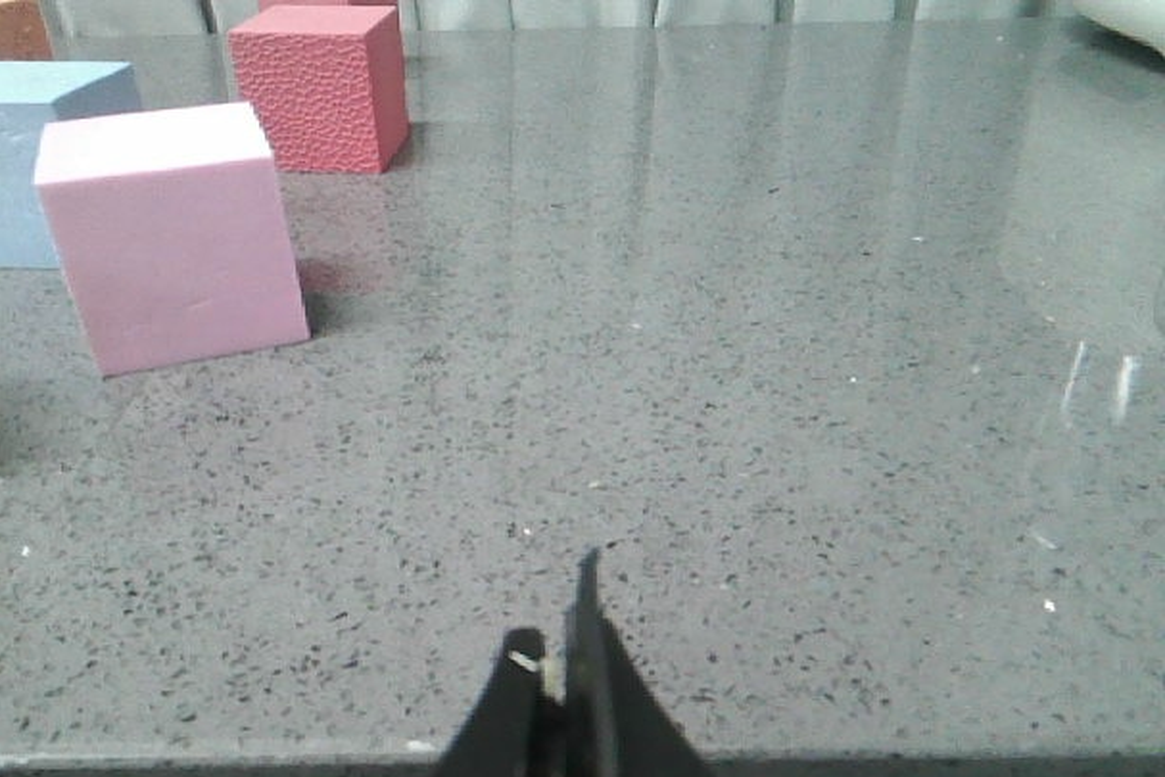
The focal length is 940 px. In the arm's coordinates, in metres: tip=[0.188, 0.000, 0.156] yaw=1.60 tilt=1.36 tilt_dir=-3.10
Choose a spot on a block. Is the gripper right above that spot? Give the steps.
Block: pixel (160, 200)
Spot straight below the gripper: below the image
Gap right in the image ≈ -0.110 m
Gap up in the image ≈ 0.177 m
Image right, in the arm's axes = (cos(yaw), sin(yaw)) = (cos(1.60), sin(1.60)) = (-0.029, 1.000)
Image up, in the arm's axes = (-sin(yaw), cos(yaw)) = (-1.000, -0.029)
Move = gap right · image right + gap up · image up = -0.110 · (-0.029, 1.000) + 0.177 · (-1.000, -0.029) = (-0.174, -0.115) m
New position = tip + move = (0.188, 0.000) + (-0.174, -0.115) = (0.014, -0.115) m
Length of the move = √((-0.174)² + (-0.115)²) = 0.209 m
Lined up (within 0.02 m)? 0.209 ≥ 0.02, so no
